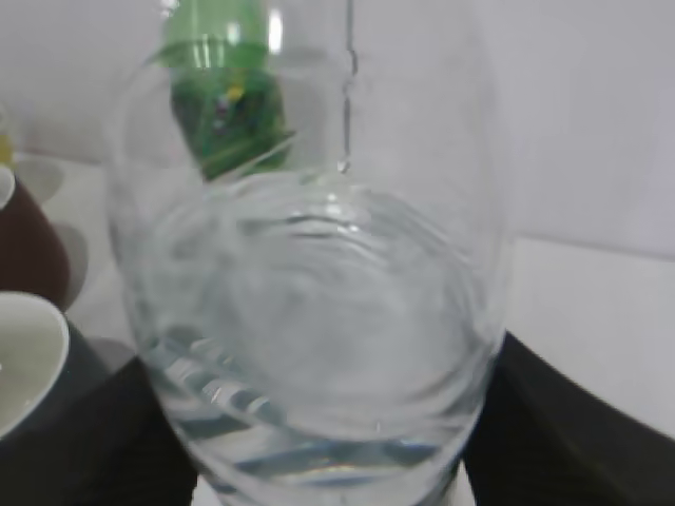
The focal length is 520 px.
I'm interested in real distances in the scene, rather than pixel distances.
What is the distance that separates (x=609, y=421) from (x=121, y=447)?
6.6 cm

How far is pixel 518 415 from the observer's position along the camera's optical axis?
7.8 cm

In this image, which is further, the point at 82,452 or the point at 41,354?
the point at 41,354

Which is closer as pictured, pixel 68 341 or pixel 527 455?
pixel 527 455

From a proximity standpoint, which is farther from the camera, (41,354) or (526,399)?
(41,354)

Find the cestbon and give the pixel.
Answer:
(317,317)

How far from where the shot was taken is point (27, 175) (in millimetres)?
473

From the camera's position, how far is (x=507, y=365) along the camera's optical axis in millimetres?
89

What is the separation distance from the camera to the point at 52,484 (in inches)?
2.28

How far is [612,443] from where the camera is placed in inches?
2.62

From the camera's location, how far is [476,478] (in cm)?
10.0

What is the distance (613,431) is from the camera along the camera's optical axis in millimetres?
70

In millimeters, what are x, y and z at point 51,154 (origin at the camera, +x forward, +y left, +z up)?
(486, 269, 74)

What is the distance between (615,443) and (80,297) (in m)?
0.366

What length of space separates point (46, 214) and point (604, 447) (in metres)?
0.459

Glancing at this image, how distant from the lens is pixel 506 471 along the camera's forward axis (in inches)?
3.28

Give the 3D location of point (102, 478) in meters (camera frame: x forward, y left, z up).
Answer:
(0.061, 0.028, -0.029)
